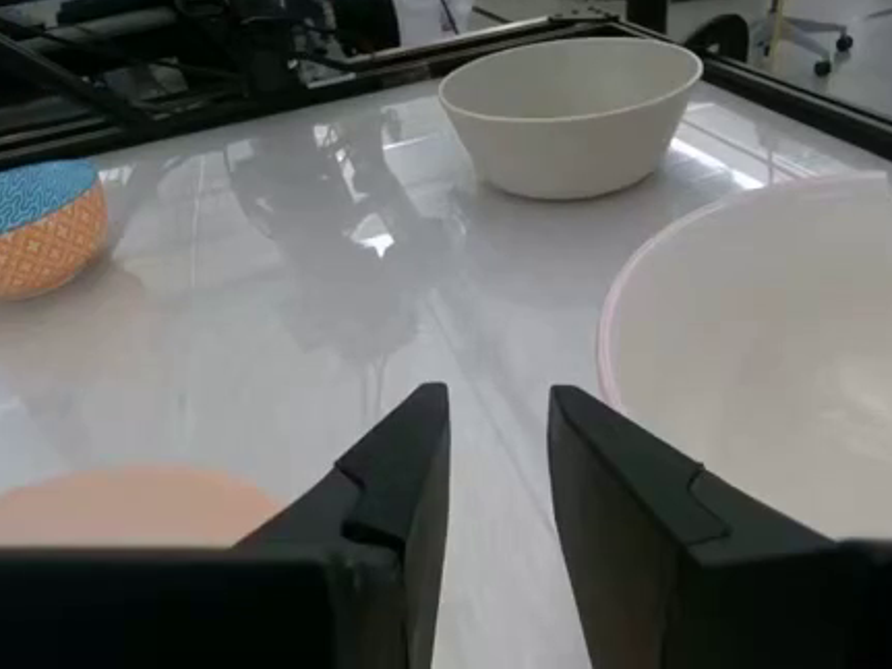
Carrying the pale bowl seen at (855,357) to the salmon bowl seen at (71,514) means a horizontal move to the left in the frame.
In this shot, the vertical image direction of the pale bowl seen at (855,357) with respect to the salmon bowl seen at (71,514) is up.
